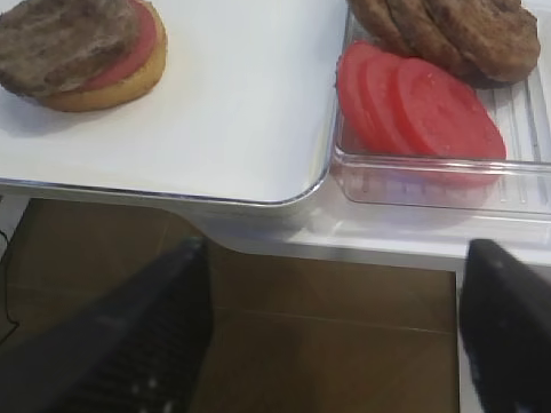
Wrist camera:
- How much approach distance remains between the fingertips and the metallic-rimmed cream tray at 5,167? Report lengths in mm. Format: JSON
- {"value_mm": 198}
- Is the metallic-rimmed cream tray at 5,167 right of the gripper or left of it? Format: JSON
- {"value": "left"}
